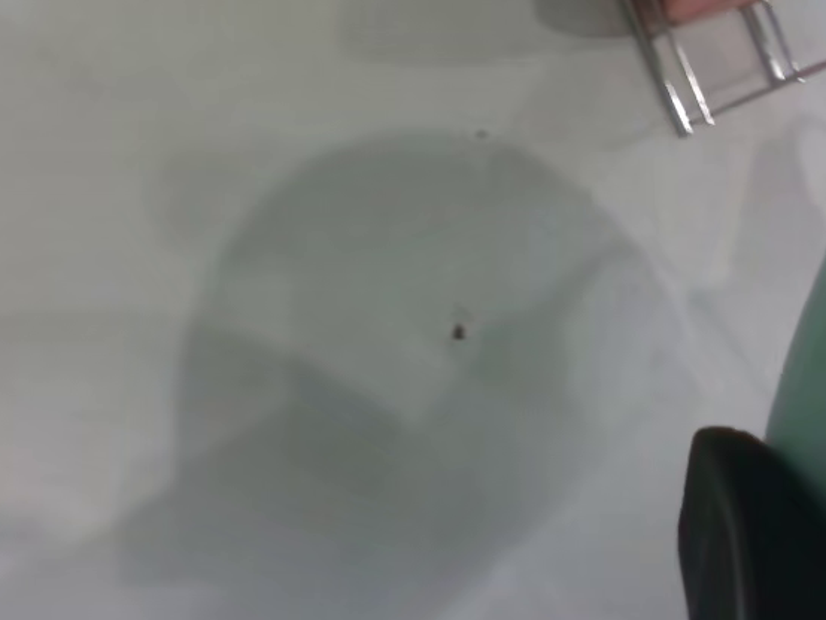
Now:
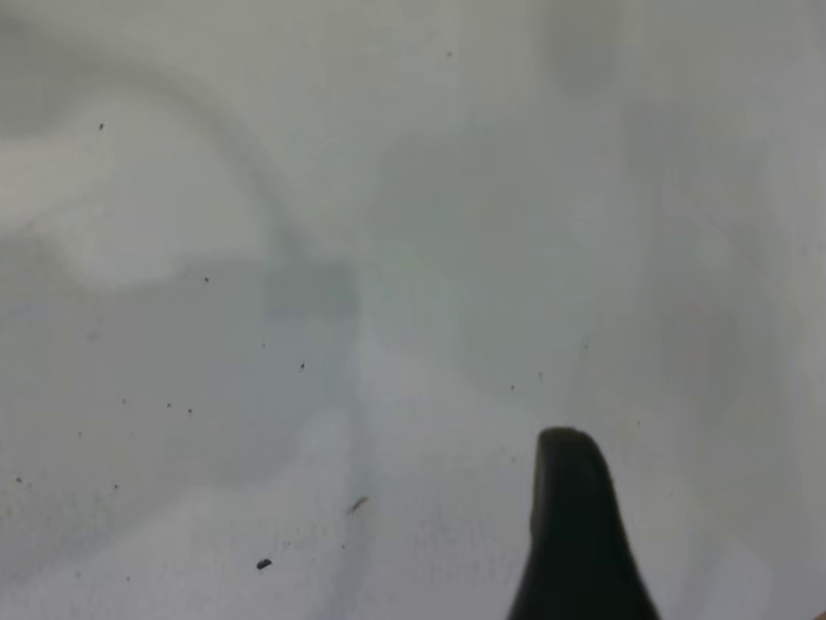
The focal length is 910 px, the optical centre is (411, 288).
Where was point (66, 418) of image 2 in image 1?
out of view
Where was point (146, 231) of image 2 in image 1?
out of view
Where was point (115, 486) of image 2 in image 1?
out of view
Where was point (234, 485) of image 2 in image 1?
out of view
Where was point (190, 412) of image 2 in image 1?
out of view
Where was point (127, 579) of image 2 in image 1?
out of view
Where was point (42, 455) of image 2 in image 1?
out of view
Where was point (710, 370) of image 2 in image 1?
out of view
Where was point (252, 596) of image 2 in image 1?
out of view
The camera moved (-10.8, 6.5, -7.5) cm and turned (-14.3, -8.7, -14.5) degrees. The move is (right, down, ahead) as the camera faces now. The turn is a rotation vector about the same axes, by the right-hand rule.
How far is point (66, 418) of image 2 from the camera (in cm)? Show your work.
Same point in image 1: out of view, so can't triangulate
Estimated depth ~ 20.4 cm
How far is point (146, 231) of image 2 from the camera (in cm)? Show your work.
Same point in image 1: out of view, so can't triangulate
Estimated depth ~ 20.5 cm
